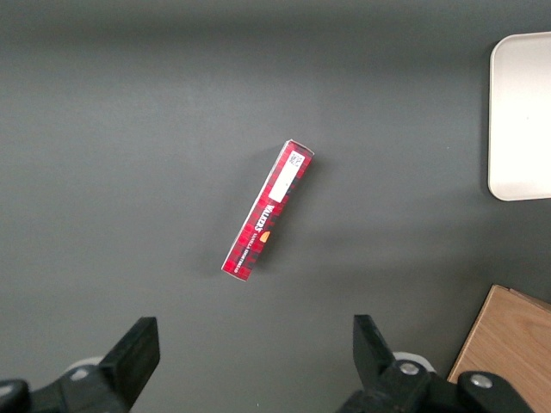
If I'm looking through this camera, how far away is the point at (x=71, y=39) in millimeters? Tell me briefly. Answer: Roughly 520 mm.
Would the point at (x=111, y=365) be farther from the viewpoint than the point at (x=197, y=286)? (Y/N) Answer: N.
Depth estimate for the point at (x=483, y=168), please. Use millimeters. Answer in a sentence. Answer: The point at (x=483, y=168) sits about 561 mm away.
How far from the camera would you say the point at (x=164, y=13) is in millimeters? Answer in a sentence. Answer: I'd say 517 mm.
